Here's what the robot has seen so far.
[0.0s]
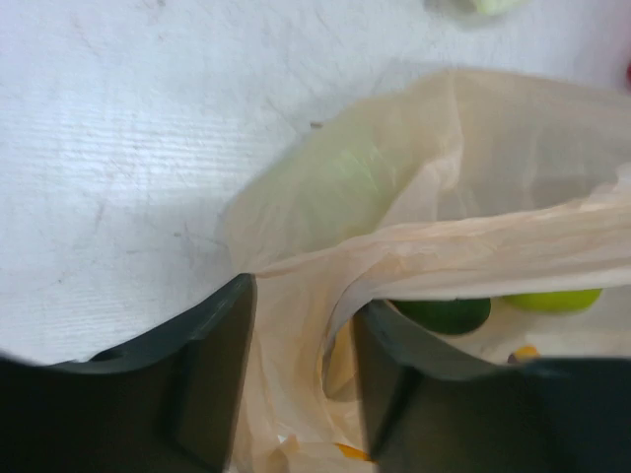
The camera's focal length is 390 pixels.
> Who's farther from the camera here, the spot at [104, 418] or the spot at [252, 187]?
The spot at [252, 187]
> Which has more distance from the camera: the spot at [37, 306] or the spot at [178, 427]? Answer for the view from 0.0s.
The spot at [37, 306]
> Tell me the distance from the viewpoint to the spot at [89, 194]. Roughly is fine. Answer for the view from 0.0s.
24 centimetres
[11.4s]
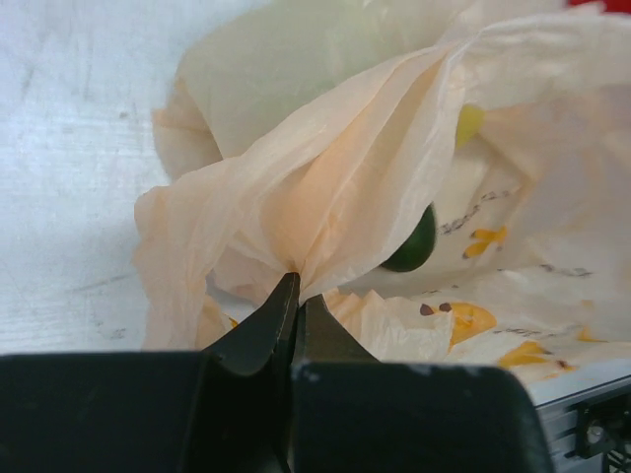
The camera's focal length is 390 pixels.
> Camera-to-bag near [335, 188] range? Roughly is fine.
16 centimetres
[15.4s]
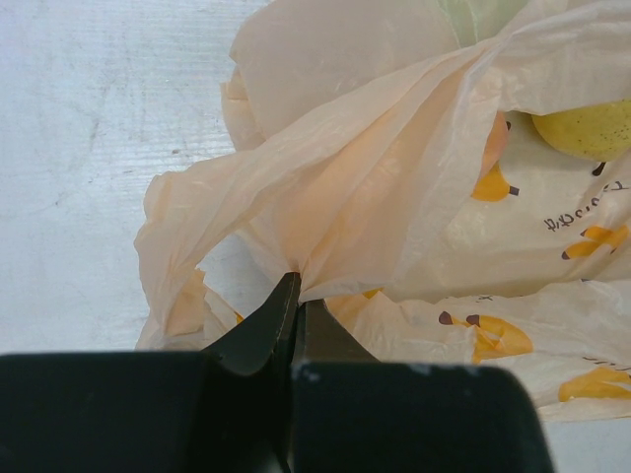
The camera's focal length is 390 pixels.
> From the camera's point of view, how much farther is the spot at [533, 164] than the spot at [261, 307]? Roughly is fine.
16 centimetres
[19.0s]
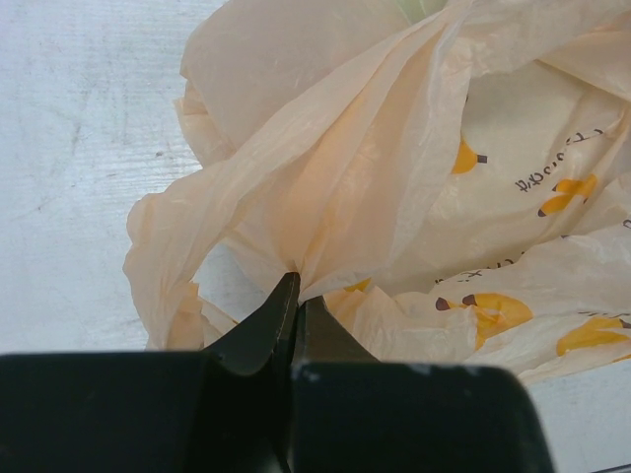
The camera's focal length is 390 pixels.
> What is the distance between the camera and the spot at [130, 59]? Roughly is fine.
23 centimetres
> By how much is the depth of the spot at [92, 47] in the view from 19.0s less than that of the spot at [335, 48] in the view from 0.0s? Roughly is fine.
5 centimetres
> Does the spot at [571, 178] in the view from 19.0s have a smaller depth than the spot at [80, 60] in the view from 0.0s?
No
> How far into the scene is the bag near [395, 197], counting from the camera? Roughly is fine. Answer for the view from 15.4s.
15 centimetres
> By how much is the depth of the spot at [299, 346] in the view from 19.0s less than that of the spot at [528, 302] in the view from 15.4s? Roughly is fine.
17 centimetres
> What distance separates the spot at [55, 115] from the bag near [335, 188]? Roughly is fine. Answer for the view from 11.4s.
17 centimetres
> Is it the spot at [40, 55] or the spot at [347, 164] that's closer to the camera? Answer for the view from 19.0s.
The spot at [347, 164]
